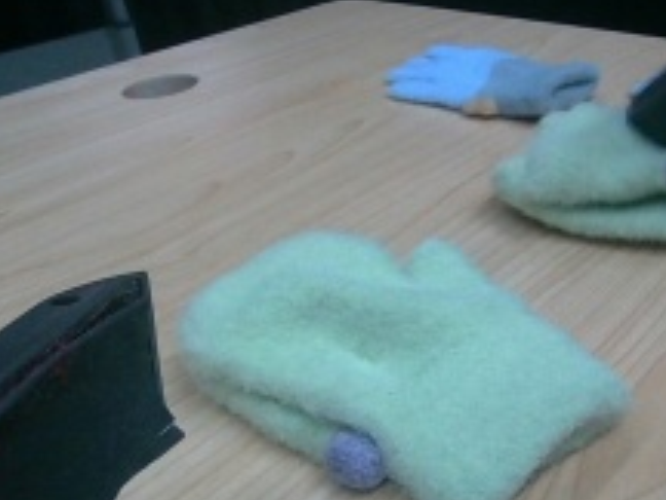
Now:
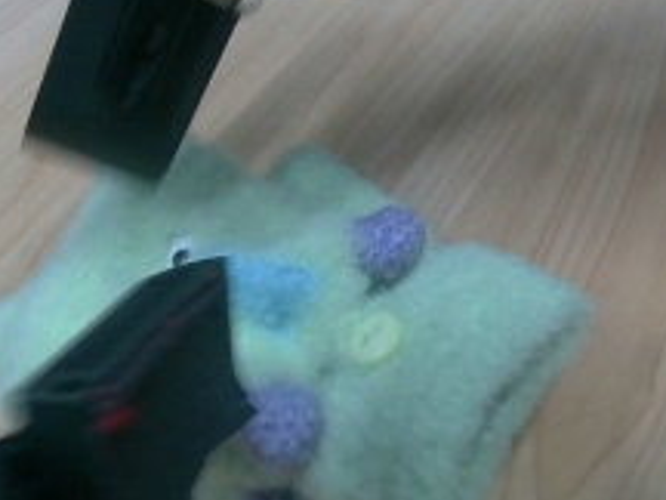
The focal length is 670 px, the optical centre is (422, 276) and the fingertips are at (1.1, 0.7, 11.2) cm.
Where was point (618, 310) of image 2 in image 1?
out of view
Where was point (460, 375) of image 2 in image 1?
[517, 415]
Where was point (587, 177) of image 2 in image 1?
out of view
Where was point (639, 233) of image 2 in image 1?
out of view
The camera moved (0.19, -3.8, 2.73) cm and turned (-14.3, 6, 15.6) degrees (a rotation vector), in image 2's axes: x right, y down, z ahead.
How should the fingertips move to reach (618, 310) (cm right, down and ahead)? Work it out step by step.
Match in image 1: out of view, so can't triangulate
Depth ≈ 15.7 cm
Right of the camera = (x − centre x) × depth / focal length = (618 − 422) × 15.7 / 670 = 4.6 cm
Down from the camera = (y − centre y) × depth / focal length = (310 − 276) × 15.7 / 670 = 0.8 cm
Offset = (right, down, depth) − fingertips = (4.6, 0.8, 15.7) − (1.1, 0.7, 11.2) = (3.5, 0.1, 4.5) cm
Between the fingers? no
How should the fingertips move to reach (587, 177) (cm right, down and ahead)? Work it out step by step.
Match in image 1: out of view, so can't triangulate
Depth ≈ 18.6 cm
Right of the camera = (x − centre x) × depth / focal length = (587 − 422) × 18.6 / 670 = 4.6 cm
Down from the camera = (y − centre y) × depth / focal length = (177 − 276) × 18.6 / 670 = -2.7 cm
Offset = (right, down, depth) − fingertips = (4.6, -2.7, 18.6) − (1.1, 0.7, 11.2) = (3.5, -3.4, 7.4) cm
Between the fingers? no
